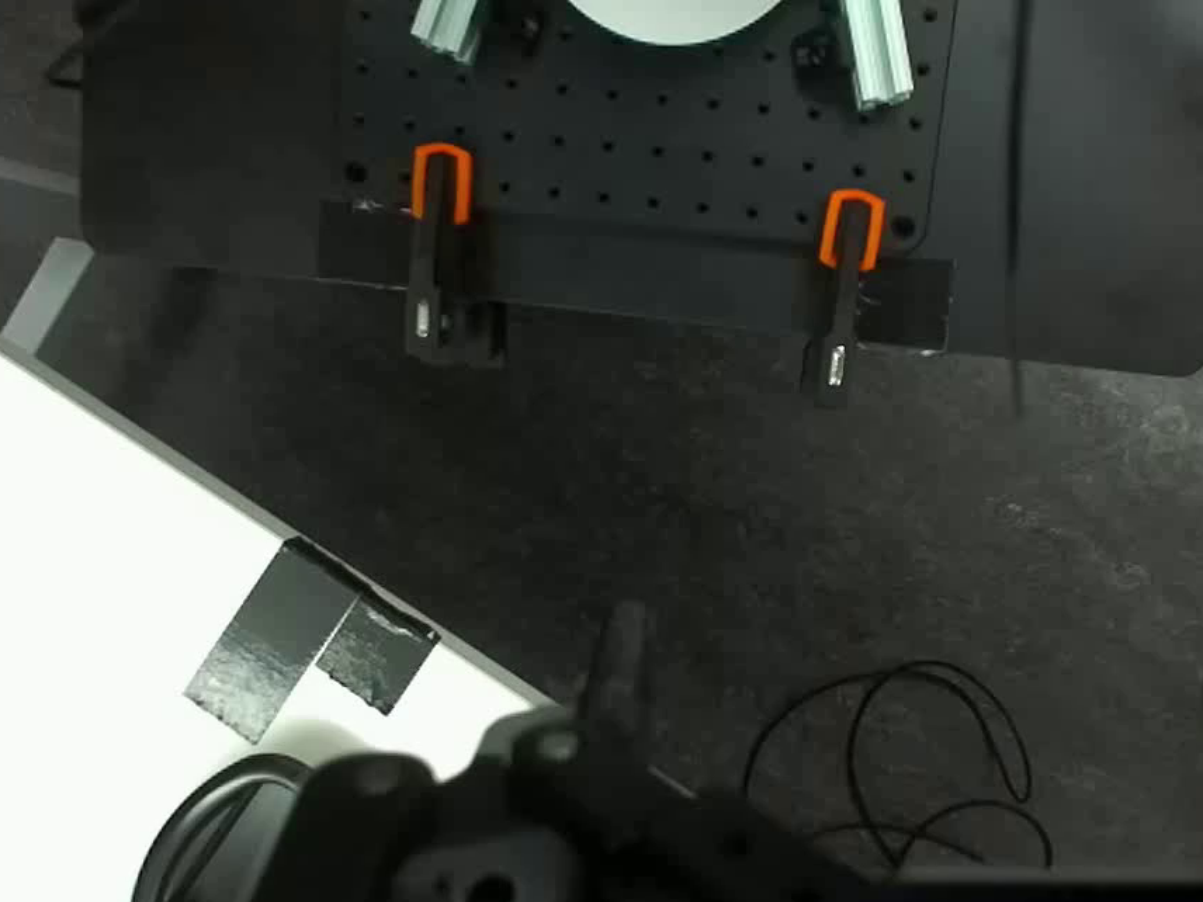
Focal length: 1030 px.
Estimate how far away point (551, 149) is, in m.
0.52
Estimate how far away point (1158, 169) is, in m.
0.52
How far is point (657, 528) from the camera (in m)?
1.35
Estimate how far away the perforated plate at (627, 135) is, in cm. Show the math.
True span ≈ 30.0 cm
Edge pixels: (343, 84), (938, 127)
Span in the image = √((938 − 343)² + (127 − 84)²) = 597 px
Distance from the camera = focal length × true span / span in the image = 1030 × 30.0 / 597 = 51.8 cm
